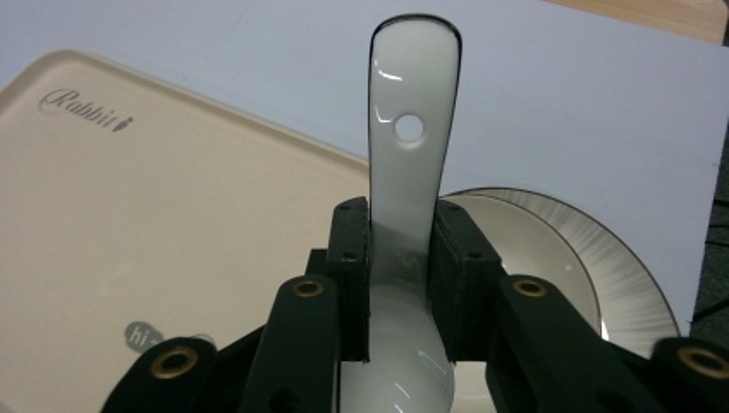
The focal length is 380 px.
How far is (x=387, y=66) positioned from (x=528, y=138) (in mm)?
251

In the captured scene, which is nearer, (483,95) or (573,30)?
(483,95)

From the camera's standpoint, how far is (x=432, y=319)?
0.09 m

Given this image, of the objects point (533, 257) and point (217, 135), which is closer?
point (533, 257)

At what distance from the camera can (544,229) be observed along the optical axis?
0.19 m

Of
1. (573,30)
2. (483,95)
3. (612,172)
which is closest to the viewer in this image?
(612,172)

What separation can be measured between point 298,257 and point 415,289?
180 mm

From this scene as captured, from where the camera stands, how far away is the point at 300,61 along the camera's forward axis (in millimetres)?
345

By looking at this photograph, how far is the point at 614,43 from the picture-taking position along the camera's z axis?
1.066 ft

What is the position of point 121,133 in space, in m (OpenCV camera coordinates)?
(-0.213, -0.064, 0.325)

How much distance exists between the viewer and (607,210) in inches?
10.39

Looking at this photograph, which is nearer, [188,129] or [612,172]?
[612,172]

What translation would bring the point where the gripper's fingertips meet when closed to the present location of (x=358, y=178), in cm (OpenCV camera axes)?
(-1.3, -2.8, 17.6)

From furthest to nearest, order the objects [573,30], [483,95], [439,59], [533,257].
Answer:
1. [573,30]
2. [483,95]
3. [533,257]
4. [439,59]

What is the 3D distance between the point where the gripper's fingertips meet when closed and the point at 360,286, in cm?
4.1

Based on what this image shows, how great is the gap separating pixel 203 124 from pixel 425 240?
287mm

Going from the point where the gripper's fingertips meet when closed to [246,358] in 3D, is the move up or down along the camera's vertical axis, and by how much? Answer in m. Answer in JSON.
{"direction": "down", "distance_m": 0.020}

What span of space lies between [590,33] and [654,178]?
0.15 m

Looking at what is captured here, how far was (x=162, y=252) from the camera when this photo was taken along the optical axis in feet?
0.91

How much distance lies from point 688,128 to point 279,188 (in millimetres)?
319

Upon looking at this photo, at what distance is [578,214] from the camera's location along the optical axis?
0.768ft

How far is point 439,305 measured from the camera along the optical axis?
8.7cm

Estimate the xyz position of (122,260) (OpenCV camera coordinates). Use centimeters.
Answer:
(-17.9, 4.1, 27.6)

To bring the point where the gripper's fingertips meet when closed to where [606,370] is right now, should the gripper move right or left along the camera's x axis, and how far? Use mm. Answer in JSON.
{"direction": "right", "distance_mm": 24}

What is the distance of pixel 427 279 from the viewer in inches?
3.78

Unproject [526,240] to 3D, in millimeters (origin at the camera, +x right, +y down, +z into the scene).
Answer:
(88, 18, 200)
